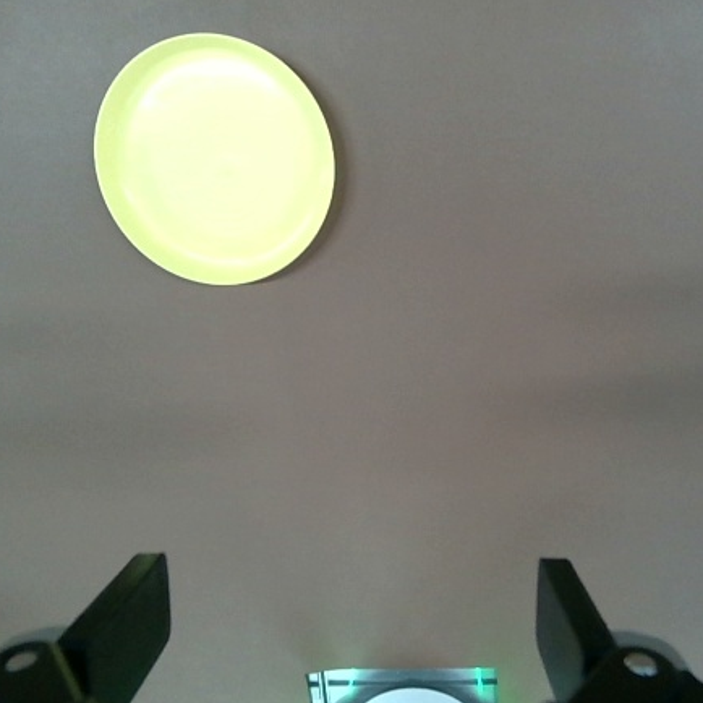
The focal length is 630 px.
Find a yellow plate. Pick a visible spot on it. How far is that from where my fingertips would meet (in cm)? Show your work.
Where the fingertips would meet: pixel (359, 574), depth ~ 16.4 cm
Yellow plate: pixel (214, 161), depth ~ 49.0 cm
Forward = object depth - fingertip depth = 49.0 - 16.4 = 32.6 cm
Right of the fingertips ~ -13.5 cm
Down from the fingertips ~ -20.5 cm
Distance = sqrt(forward**2 + right**2 + down**2) = sqrt(32.6**2 + (-13.5)**2 + (-20.5)**2) = 40.8 cm
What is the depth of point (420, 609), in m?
0.615
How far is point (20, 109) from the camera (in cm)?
48.5
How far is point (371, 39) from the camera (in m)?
0.462
